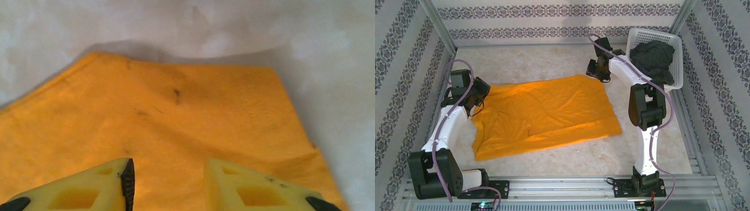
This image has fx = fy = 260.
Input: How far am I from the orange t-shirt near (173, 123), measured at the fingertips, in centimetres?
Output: approx 7.3 cm
